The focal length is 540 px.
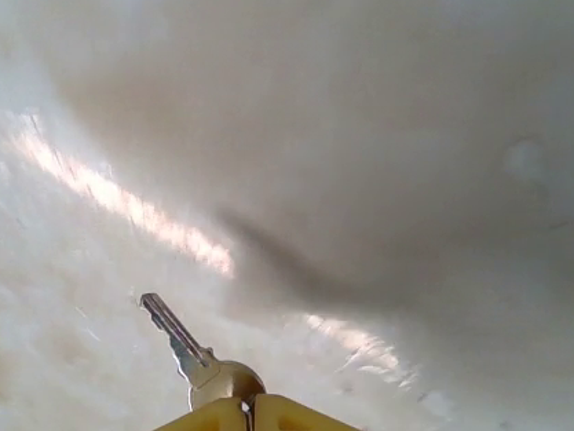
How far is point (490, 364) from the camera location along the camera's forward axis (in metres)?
0.117

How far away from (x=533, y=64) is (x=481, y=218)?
29 mm

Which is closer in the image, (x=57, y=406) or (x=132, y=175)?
(x=132, y=175)

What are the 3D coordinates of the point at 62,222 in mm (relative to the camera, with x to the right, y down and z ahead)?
(-51, 2, 120)

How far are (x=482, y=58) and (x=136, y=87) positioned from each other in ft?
0.217

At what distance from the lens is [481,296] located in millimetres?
113

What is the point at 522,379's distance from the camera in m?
0.117

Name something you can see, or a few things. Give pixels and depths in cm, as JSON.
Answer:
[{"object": "small silver metal key", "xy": [176, 338], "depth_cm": 12.3}]

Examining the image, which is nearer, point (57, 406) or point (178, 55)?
point (178, 55)

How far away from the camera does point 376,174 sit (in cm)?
10.8

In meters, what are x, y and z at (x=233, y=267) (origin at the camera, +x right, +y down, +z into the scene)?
(-0.012, 0.011, 0.118)

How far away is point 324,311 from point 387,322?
1.3cm

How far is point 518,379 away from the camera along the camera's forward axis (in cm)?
11.7

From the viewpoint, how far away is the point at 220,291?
120 millimetres

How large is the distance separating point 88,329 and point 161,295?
0.072 ft

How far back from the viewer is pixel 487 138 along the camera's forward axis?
0.340ft

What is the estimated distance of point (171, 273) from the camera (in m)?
0.120
